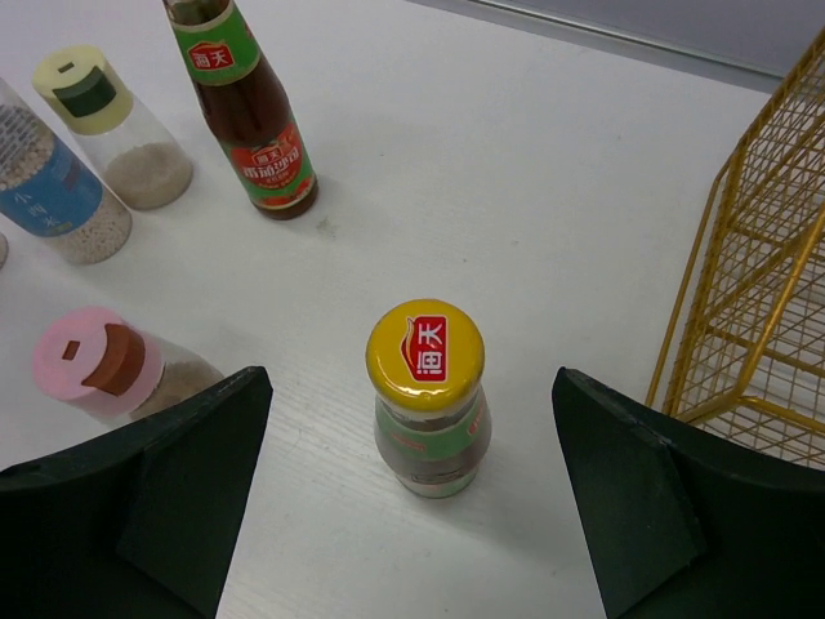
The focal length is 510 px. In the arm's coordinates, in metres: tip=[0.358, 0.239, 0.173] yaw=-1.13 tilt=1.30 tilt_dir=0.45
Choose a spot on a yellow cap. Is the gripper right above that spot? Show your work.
Yellow cap: pixel (426, 347)
Going straight down, the gripper lands at: (408, 378)
Offset right in the image ~ 0.006 m
Offset up in the image ~ 0.003 m
Image right, in the arm's axes = (cos(yaw), sin(yaw)) = (cos(-1.13), sin(-1.13)) = (0.427, -0.904)
Image up, in the arm's axes = (-sin(yaw), cos(yaw)) = (0.904, 0.427)
Move = offset right * image right + offset up * image up = 0.006 * (0.427, -0.904) + 0.003 * (0.904, 0.427) = (0.005, -0.004) m
New position = tip + move = (0.358, 0.239) + (0.005, -0.004) = (0.363, 0.235) m
Length of the move = sqrt(0.005**2 + (-0.004)**2) = 0.006 m
Lined up (within 0.02 m)? 0.006 < 0.02, so yes
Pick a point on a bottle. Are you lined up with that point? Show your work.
Bottle: pixel (245, 103)
Going straight down, the gripper lands at: (408, 378)
Offset right in the image ~ -0.097 m
Offset up in the image ~ 0.184 m
Image right, in the arm's axes = (cos(yaw), sin(yaw)) = (cos(-1.13), sin(-1.13)) = (0.427, -0.904)
Image up, in the arm's axes = (-sin(yaw), cos(yaw)) = (0.904, 0.427)
Move = offset right * image right + offset up * image up = -0.097 * (0.427, -0.904) + 0.184 * (0.904, 0.427) = (0.125, 0.166) m
New position = tip + move = (0.358, 0.239) + (0.125, 0.166) = (0.483, 0.405) m
Length of the move = sqrt(0.125**2 + 0.166**2) = 0.208 m
Lined up (within 0.02 m)? 0.208 >= 0.02, so no
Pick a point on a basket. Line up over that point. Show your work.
Basket: pixel (749, 360)
Going straight down, the gripper lands at: (408, 378)
Offset right in the image ~ 0.128 m
Offset up in the image ~ 0.019 m
Image right, in the arm's axes = (cos(yaw), sin(yaw)) = (cos(-1.13), sin(-1.13)) = (0.427, -0.904)
Image up, in the arm's axes = (-sin(yaw), cos(yaw)) = (0.904, 0.427)
Move = offset right * image right + offset up * image up = 0.128 * (0.427, -0.904) + 0.019 * (0.904, 0.427) = (0.072, -0.108) m
New position = tip + move = (0.358, 0.239) + (0.072, -0.108) = (0.430, 0.131) m
Length of the move = sqrt(0.072**2 + (-0.108)**2) = 0.130 m
Lined up to begin with (within 0.02 m)? 0.130 >= 0.02, so no
